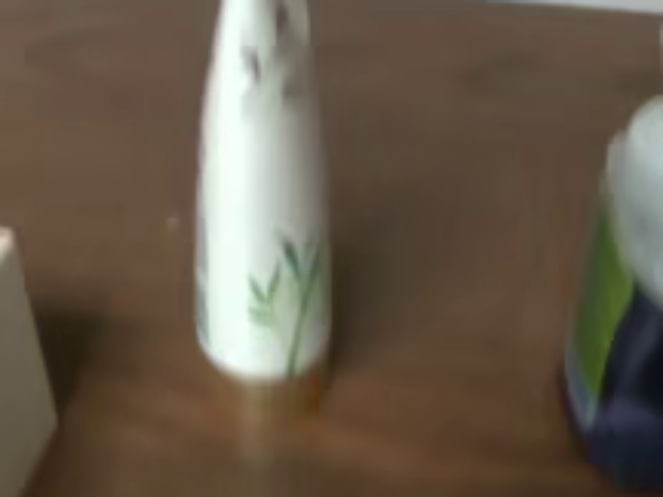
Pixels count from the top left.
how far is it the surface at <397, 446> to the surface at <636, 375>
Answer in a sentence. The actual distance between the surface at <397, 446> and the surface at <636, 375> is close to 9.0 centimeters.
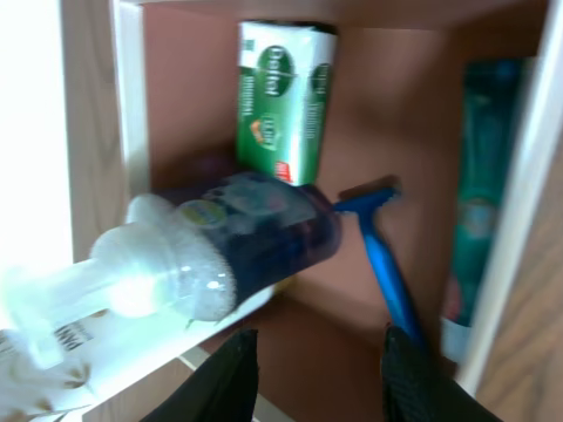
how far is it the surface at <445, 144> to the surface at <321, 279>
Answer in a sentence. The actual distance between the surface at <445, 144> and the surface at <321, 279> is close to 12.1 centimeters.
